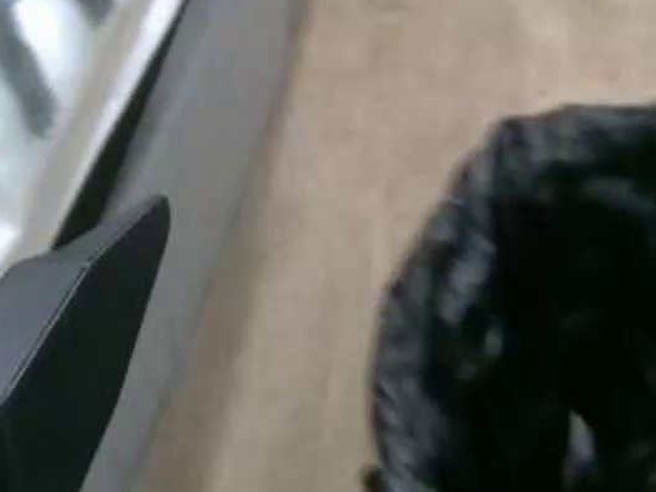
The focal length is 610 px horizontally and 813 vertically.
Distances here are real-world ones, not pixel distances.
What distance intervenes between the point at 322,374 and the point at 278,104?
323mm

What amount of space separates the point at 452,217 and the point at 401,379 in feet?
0.230

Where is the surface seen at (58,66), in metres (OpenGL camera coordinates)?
(-0.130, 0.065, -0.298)

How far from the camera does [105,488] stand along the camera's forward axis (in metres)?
0.538

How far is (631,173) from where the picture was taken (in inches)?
12.36

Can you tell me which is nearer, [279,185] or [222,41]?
[222,41]

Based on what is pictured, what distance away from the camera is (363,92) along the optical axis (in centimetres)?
80.2

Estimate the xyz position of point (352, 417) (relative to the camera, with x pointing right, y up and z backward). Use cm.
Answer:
(2.3, -11.8, -56.8)

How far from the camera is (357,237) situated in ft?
2.239

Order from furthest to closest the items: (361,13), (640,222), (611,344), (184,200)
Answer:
(361,13) > (184,200) > (611,344) > (640,222)

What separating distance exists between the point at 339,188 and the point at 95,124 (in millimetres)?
406

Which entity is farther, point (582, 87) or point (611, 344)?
point (582, 87)

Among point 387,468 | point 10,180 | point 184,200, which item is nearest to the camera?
point 387,468

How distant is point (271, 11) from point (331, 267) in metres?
0.284

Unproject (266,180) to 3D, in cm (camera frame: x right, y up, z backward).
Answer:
(-7.5, 6.0, -74.6)

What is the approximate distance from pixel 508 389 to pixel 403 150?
0.419 meters

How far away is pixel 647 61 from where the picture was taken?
28.75 inches

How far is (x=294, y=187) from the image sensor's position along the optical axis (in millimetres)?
735

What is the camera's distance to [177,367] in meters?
0.632

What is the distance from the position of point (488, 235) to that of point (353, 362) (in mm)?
313

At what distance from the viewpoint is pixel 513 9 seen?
836mm

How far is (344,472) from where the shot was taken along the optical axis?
1.778ft

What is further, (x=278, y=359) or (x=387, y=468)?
(x=278, y=359)
